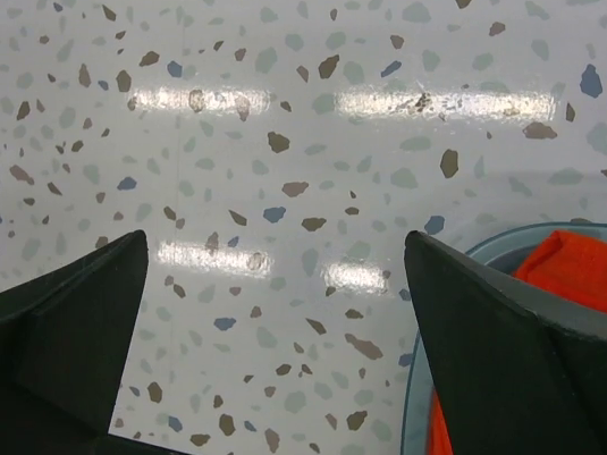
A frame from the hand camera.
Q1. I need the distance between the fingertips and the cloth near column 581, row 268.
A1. 176 mm

